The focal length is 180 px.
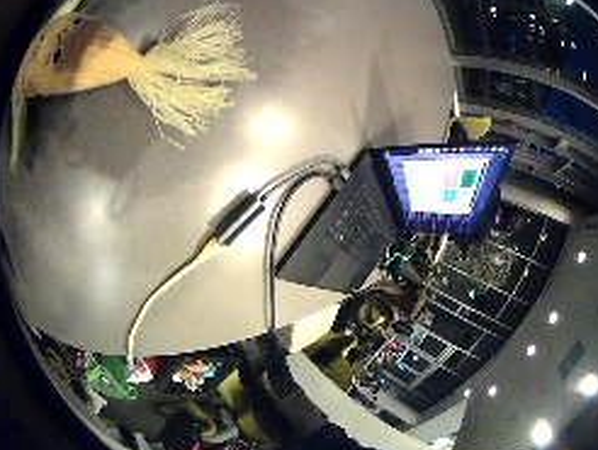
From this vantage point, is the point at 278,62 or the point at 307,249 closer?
the point at 278,62

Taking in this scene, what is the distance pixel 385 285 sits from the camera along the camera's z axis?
1.198 metres

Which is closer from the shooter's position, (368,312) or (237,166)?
(237,166)

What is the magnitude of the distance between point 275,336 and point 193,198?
135.8 centimetres

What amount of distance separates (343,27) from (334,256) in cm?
37.4

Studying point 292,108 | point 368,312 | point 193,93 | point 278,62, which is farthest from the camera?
point 368,312

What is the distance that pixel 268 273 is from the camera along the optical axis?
10.92 inches

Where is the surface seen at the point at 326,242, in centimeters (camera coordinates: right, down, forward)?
(4.6, 2.9, 30.5)

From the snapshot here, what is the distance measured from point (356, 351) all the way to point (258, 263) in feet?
10.925

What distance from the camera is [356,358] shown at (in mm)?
2565

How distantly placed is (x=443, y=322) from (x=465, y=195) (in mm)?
7265

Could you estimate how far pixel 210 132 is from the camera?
14.6 centimetres

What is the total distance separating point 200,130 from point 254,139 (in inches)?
2.15

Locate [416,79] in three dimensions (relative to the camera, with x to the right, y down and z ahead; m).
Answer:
(0.269, -0.333, 0.278)

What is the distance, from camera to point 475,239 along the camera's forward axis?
2.893 feet

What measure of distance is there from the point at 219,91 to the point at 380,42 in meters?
0.275

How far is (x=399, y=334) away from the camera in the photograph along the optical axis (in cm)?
387.5

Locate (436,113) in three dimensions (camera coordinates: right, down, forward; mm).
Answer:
(444, -353, 413)

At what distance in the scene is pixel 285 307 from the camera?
1.150 ft

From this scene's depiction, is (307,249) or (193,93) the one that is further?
(307,249)

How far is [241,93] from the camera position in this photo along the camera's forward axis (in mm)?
142

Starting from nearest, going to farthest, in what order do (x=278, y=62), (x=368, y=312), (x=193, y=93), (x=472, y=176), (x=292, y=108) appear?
(x=193, y=93) < (x=278, y=62) < (x=292, y=108) < (x=472, y=176) < (x=368, y=312)

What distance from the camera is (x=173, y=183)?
14.8cm
